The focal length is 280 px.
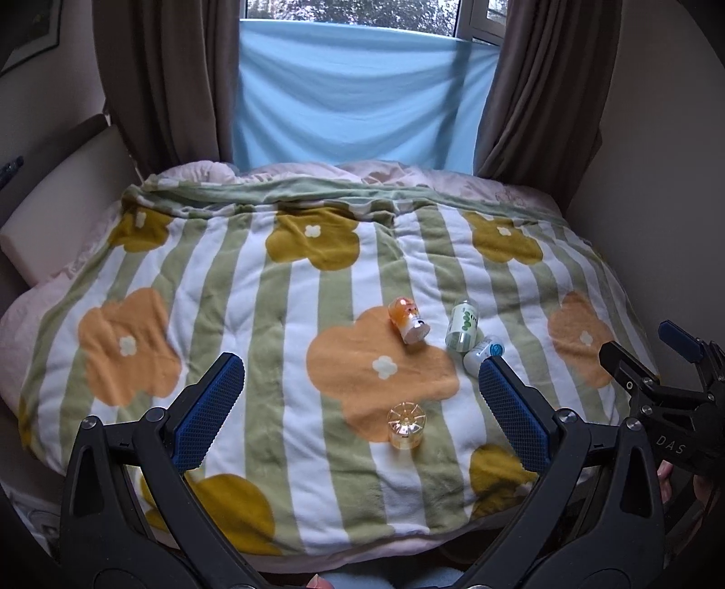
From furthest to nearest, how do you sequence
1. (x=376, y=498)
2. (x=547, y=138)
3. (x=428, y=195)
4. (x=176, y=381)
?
(x=547, y=138) → (x=428, y=195) → (x=176, y=381) → (x=376, y=498)

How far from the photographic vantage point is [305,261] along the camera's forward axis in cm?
66.1

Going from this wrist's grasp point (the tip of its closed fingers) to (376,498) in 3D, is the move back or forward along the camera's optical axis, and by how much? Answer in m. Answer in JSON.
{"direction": "forward", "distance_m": 0.205}

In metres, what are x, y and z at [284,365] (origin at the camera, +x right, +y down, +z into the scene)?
(-0.146, 0.161, 0.492)

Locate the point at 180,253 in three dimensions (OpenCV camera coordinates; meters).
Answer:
(-0.467, -0.067, 0.605)

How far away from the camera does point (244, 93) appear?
2.871 feet

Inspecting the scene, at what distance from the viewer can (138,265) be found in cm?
53.6

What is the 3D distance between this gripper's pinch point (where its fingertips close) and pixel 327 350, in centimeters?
41.1

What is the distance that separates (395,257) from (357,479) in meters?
0.511

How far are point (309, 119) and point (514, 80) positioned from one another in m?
0.851

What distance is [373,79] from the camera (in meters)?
0.909

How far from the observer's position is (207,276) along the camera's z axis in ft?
1.913

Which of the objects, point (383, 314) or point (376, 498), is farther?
point (383, 314)

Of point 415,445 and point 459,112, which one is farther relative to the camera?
point 459,112

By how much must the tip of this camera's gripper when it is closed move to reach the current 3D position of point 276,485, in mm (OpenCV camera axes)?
(-136, 291, 207)

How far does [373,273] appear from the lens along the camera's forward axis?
2.173ft

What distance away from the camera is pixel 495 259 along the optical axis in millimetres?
692

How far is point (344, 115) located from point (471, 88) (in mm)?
572

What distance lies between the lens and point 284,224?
0.730 m

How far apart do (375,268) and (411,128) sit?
0.775 m

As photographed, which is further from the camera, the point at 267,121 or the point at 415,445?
the point at 267,121

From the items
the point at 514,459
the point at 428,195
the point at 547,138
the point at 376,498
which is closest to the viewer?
the point at 376,498

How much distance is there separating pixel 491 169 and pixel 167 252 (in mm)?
1226

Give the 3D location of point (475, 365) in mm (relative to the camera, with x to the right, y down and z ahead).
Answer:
(219, 169, 496)

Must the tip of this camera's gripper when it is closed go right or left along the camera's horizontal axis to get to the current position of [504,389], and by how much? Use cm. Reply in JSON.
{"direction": "right", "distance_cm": 5.3}

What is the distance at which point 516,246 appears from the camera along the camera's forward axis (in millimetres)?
722

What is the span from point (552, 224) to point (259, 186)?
1060mm
